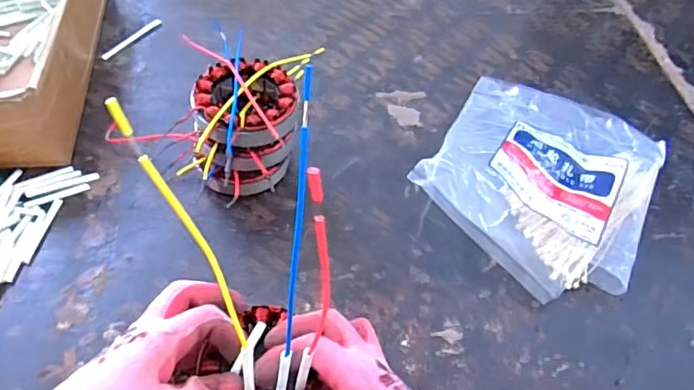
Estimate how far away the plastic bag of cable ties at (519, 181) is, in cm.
48.9
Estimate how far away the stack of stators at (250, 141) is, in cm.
46.1
